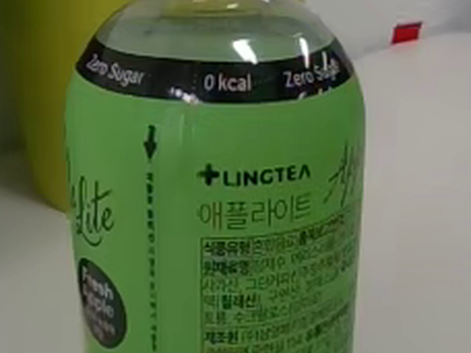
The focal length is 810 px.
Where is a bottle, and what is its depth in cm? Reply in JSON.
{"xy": [215, 157], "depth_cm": 14.4}
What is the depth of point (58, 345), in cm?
35.0
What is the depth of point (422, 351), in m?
0.34
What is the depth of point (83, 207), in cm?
16.2
